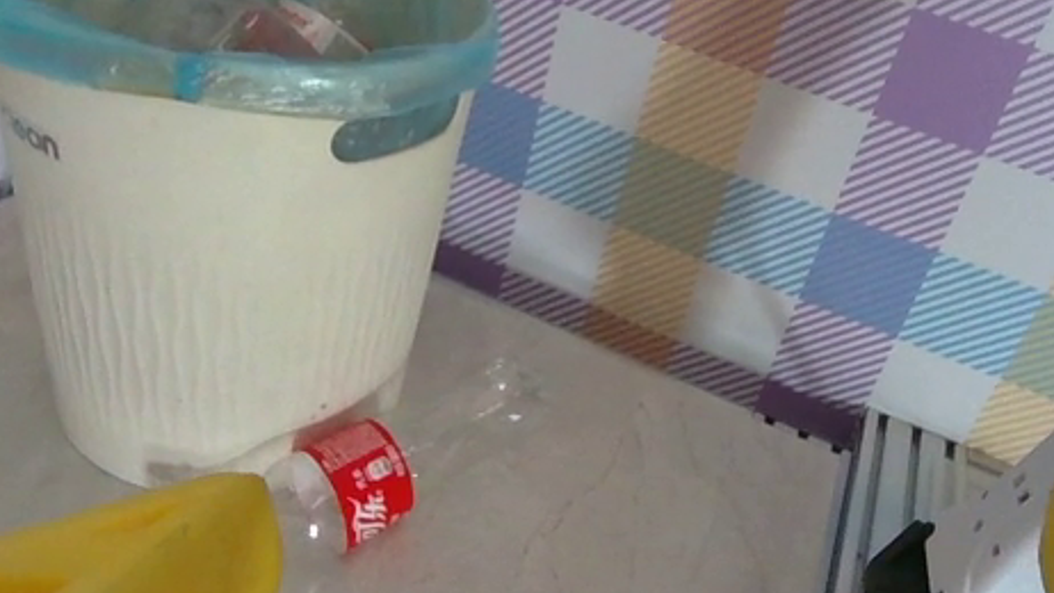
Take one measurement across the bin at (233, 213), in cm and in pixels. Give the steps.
True span ≈ 23.2 cm
Edges: (22, 216), (466, 113)
Span in pixels = √((466 - 22)² + (216 - 113)²) = 456 px
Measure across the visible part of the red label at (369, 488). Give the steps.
True span ≈ 6.4 cm
Edges: (344, 430), (387, 528)
Span in pixels = √((387 - 344)² + (528 - 430)²) = 107 px
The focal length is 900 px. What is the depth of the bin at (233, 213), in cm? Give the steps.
Depth = focal length · true span / span in pixels = 900 · 23.2 / 456 = 45.8 cm
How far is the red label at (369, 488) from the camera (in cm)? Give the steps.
Depth = focal length · true span / span in pixels = 900 · 6.4 / 107 = 53.8 cm
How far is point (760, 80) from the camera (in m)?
0.70
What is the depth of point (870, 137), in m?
0.69
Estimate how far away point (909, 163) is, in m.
0.69
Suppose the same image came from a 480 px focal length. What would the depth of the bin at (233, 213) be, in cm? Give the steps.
Depth = focal length · true span / span in pixels = 480 · 23.2 / 456 = 24.4 cm
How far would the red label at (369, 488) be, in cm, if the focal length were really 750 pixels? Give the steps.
Depth = focal length · true span / span in pixels = 750 · 6.4 / 107 = 44.9 cm
